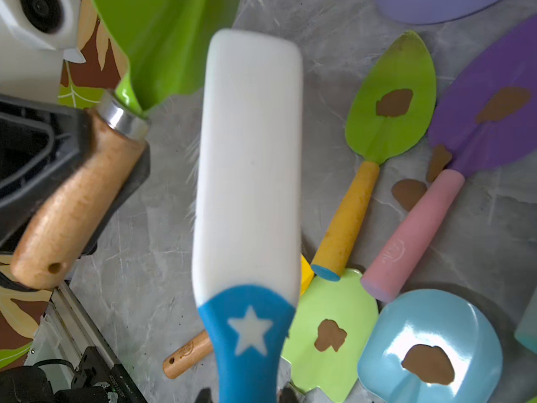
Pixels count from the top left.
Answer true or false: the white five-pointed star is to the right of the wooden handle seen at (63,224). true
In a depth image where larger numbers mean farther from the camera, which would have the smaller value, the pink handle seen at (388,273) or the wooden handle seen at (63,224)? the wooden handle
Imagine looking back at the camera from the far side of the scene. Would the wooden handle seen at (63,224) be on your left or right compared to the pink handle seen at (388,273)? right
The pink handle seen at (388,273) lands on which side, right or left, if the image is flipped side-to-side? left
